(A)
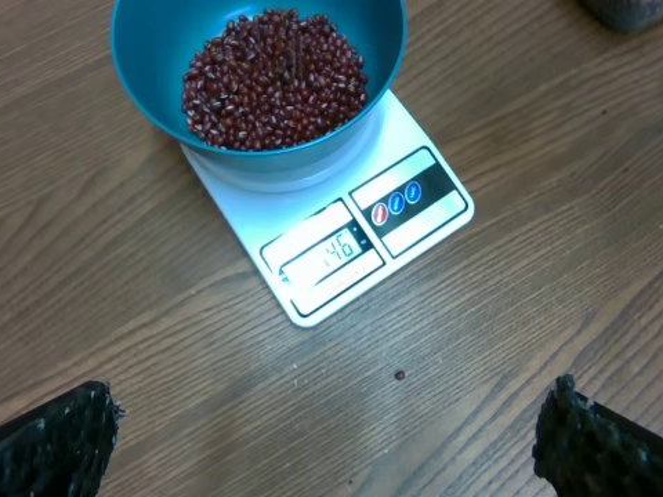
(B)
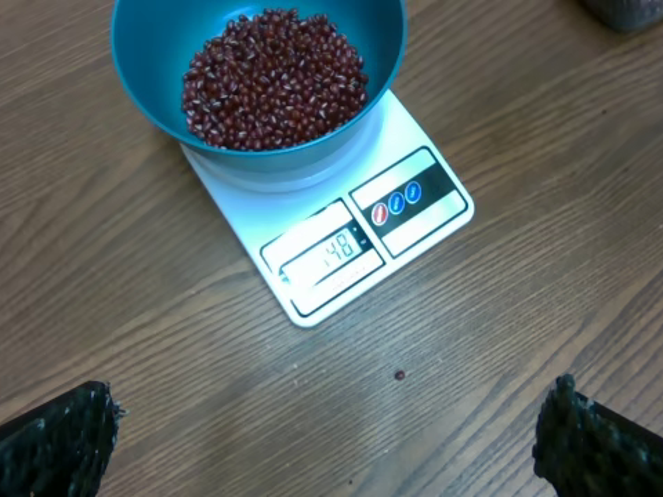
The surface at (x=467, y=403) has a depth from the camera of 11.6 inches.
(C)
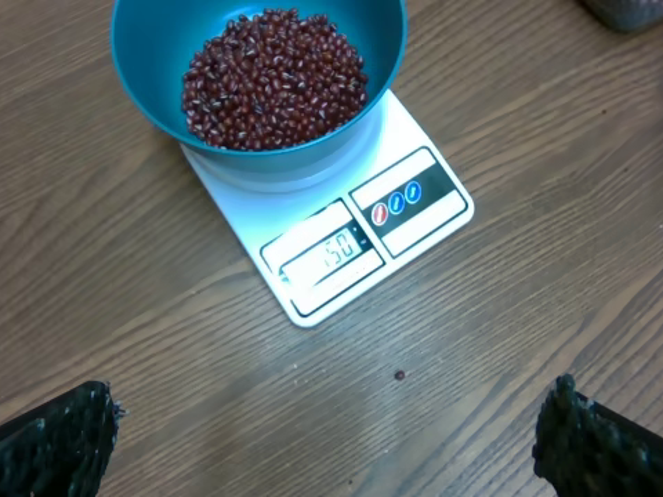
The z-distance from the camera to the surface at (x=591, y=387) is 11.8 inches.
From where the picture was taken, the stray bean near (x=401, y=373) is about 11.8 inches away.
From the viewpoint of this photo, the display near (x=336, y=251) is 12.0 inches away.
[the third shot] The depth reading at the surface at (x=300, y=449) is 11.3 inches.
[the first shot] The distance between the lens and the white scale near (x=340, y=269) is 11.9 inches.
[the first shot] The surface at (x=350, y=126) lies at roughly 9.3 inches from the camera.
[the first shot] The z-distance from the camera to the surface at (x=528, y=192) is 13.2 inches.
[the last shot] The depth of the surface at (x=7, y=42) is 14.6 inches.
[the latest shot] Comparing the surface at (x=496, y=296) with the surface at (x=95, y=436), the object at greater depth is the surface at (x=496, y=296).
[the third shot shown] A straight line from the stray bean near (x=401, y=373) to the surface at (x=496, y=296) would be 3.4 inches long.
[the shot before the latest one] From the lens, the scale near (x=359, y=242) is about 12.1 inches away.
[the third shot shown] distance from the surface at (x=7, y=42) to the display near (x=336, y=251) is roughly 13.0 inches
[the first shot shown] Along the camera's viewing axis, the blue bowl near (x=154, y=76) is 10.9 inches out.
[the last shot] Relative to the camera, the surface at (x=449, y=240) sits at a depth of 12.8 inches.
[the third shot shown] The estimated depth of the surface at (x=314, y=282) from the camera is 11.8 inches.
